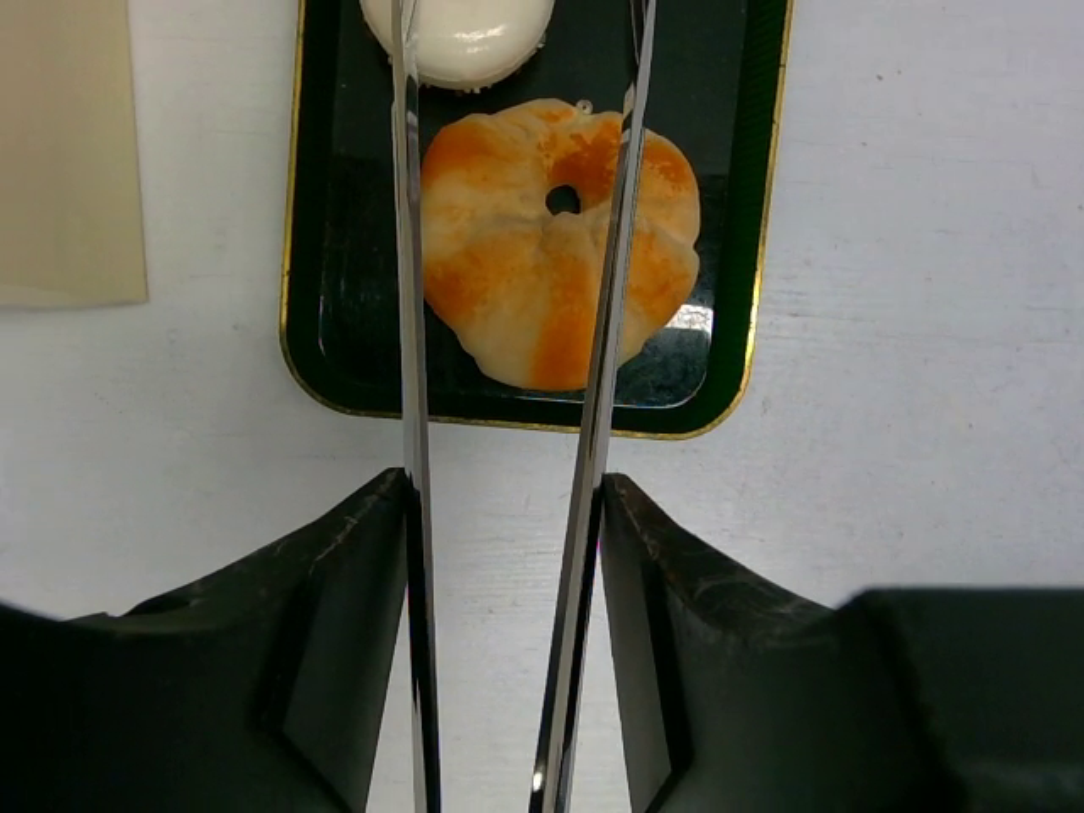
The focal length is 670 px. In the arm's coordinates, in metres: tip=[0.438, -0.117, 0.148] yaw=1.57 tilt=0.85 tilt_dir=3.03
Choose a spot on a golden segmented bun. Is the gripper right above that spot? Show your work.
Golden segmented bun: at (514, 270)
Spot straight below the gripper: (479, 438)
Error right in the image ≈ 0.010 m
Error up in the image ≈ 0.062 m
Image right, in the arm's axes = (cos(yaw), sin(yaw)) = (cos(1.57), sin(1.57)) = (0.001, 1.000)
Image up, in the arm's axes = (-sin(yaw), cos(yaw)) = (-1.000, 0.001)
Move = error right × image right + error up × image up = 0.010 × (0.001, 1.000) + 0.062 × (-1.000, 0.001) = (-0.062, 0.010) m
Target = tip + move = (0.438, -0.117) + (-0.062, 0.010) = (0.376, -0.107) m
Distance to move = √((-0.062)² + 0.010²) = 0.063 m
Lined up (within 0.02 m)? 0.063 ≥ 0.02, so no
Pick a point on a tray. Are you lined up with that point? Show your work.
Tray: at (720, 49)
Spot straight below the gripper: (479, 438)
Error right in the image ≈ 0.098 m
Error up in the image ≈ 0.159 m
Image right, in the arm's axes = (cos(yaw), sin(yaw)) = (cos(1.57), sin(1.57)) = (0.001, 1.000)
Image up, in the arm's axes = (-sin(yaw), cos(yaw)) = (-1.000, 0.001)
Move = error right × image right + error up × image up = 0.098 × (0.001, 1.000) + 0.159 × (-1.000, 0.001) = (-0.159, 0.098) m
Target = tip + move = (0.438, -0.117) + (-0.159, 0.098) = (0.279, -0.019) m
Distance to move = √((-0.159)² + 0.098²) = 0.187 m
Lined up (within 0.02 m)? 0.187 ≥ 0.02, so no
